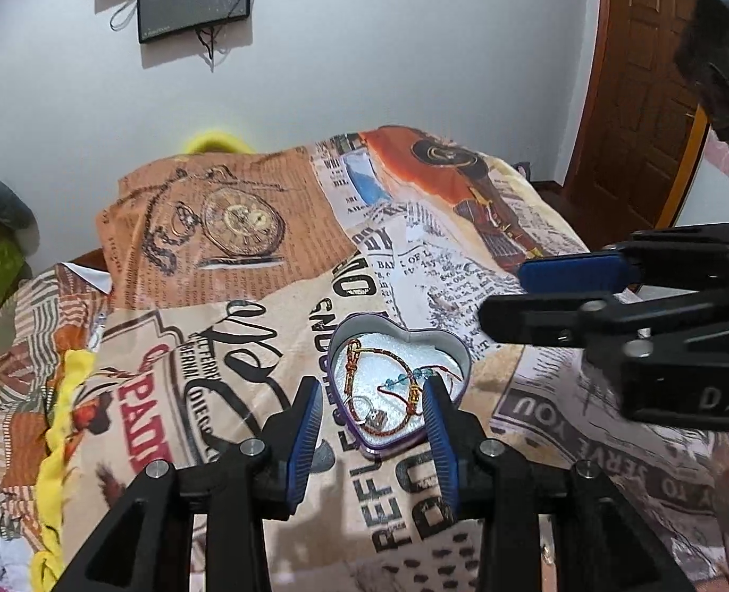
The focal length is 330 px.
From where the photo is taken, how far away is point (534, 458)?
0.16 meters

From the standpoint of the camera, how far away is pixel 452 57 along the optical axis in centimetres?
114.2

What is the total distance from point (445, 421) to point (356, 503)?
0.435ft

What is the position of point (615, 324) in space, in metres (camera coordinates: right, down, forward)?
(0.065, 0.007, 0.067)

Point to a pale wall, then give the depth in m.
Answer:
(374, 67), 1.089 m

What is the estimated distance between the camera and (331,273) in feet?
1.32

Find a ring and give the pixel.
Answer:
(377,417)

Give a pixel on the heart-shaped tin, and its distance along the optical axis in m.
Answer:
(458, 353), 0.225 m

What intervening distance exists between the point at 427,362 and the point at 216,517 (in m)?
0.19

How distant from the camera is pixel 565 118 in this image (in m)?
1.57

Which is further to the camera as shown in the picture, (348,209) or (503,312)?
(348,209)

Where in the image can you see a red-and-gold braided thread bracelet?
(356, 356)

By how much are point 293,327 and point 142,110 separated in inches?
45.90

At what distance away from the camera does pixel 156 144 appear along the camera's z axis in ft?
3.13

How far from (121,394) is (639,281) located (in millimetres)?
339

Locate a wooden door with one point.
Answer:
(633,93)

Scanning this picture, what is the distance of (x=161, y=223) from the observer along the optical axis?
0.38 m

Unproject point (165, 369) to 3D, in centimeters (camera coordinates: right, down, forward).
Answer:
(-16.4, 5.9, 22.8)

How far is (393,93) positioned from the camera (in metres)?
1.19

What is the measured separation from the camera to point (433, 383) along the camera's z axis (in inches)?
4.49

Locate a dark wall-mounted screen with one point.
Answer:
(193, 0)

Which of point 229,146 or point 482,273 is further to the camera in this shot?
point 229,146

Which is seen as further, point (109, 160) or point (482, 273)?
point (109, 160)
